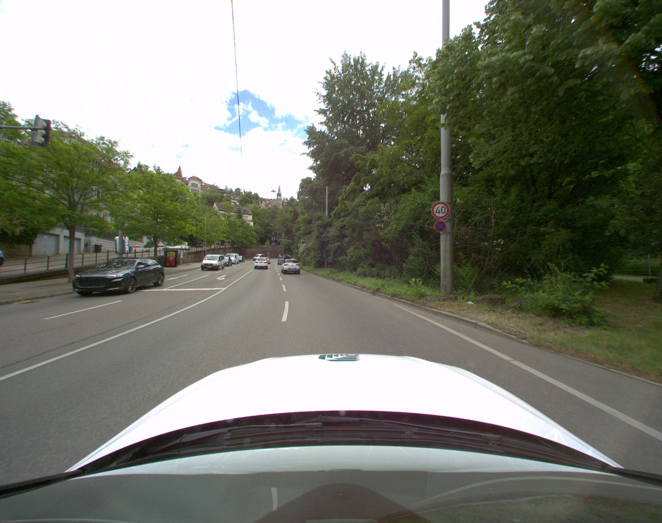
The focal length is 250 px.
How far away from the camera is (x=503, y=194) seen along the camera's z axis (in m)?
11.6

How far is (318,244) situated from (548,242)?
1967 cm

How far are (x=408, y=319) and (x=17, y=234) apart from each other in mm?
30893

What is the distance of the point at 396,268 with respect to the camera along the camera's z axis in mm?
13768

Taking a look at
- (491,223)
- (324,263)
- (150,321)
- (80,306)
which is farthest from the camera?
(324,263)

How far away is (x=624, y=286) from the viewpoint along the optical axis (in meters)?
9.40

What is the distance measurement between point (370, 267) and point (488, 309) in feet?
29.2

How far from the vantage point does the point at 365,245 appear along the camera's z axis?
17.1 m

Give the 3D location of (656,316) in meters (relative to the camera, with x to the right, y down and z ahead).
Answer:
(6.89, 1.18, 5.31)

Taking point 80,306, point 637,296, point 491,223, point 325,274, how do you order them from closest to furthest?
point 637,296
point 80,306
point 491,223
point 325,274

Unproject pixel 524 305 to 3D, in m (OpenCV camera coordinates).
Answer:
(4.63, 1.09, 6.08)

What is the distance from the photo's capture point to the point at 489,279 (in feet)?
35.0

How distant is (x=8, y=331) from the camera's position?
5984 mm

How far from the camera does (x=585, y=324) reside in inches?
193

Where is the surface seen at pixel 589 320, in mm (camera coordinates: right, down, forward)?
(5092, 1203, 4963)

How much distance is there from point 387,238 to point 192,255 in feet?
137

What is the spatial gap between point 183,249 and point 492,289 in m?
36.0

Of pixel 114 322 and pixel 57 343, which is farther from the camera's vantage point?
pixel 114 322

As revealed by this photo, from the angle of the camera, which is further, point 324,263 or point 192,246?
point 192,246

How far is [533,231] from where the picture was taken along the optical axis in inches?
376

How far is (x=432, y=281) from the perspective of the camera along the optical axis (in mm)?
10230

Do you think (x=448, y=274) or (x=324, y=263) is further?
(x=324, y=263)

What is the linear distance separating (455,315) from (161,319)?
7902 mm
